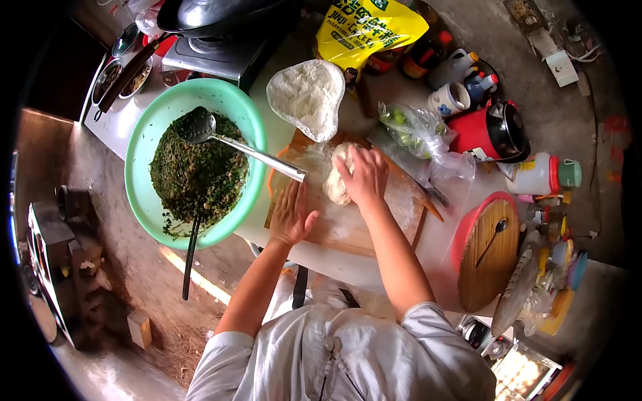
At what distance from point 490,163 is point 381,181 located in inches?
20.60

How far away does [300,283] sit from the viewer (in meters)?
0.527

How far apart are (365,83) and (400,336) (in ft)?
1.916

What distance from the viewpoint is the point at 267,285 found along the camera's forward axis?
1.111ft

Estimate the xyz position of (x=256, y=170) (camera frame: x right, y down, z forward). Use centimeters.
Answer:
(-13.1, -4.9, 37.5)

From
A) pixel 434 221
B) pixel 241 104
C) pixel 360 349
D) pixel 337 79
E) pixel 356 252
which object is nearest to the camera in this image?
pixel 360 349

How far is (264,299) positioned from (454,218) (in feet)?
1.982

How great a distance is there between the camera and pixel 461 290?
426 mm

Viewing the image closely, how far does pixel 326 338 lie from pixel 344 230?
0.290m

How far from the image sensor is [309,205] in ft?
1.552

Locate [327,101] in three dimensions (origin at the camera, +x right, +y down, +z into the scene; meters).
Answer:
(0.006, -0.218, 0.438)

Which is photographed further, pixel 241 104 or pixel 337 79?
pixel 337 79

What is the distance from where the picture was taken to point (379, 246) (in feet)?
1.168

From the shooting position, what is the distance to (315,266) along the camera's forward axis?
1.663 feet

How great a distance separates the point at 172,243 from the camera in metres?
0.338

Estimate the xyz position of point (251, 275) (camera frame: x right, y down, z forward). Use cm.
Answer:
(-13.8, 14.8, 34.5)

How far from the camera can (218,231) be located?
1.192 feet

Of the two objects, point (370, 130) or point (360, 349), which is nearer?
point (360, 349)

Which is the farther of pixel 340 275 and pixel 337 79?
pixel 340 275

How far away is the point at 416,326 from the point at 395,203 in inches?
13.16

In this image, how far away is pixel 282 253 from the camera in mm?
409

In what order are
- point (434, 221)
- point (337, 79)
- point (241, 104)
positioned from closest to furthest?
point (241, 104) → point (337, 79) → point (434, 221)

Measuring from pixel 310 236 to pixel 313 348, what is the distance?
305mm
